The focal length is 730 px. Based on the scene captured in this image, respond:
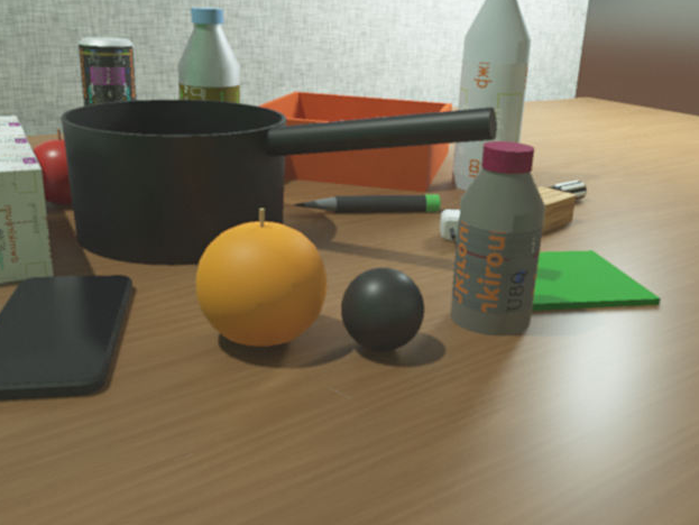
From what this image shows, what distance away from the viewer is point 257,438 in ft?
1.10

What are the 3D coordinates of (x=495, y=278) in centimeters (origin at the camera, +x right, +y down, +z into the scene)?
(8.7, 1.0, 43.2)

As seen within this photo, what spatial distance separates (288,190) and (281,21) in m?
0.50

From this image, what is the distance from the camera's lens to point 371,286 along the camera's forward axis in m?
0.40

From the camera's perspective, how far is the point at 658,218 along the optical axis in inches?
27.54

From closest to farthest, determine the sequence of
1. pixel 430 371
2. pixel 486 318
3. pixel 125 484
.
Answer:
1. pixel 125 484
2. pixel 430 371
3. pixel 486 318

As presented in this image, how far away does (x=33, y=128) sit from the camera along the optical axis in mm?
985

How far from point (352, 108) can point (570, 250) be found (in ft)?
1.44

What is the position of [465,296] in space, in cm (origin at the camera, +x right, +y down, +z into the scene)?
(7.1, 2.1, 44.7)

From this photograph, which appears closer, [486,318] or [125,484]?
[125,484]

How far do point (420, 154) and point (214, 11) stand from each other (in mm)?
240

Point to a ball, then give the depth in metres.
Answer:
(383, 309), 0.394 metres

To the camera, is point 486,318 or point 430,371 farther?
point 486,318

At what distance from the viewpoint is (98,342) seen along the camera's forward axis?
0.40 m

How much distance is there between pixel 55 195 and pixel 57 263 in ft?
0.45

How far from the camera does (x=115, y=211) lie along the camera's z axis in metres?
0.53

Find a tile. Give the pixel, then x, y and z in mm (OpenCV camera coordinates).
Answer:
[585, 283], at (168, 15, 518)

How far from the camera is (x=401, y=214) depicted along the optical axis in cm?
67.8

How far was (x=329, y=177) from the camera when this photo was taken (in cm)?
77.6

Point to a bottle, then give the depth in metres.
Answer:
(498, 243), 0.425 metres
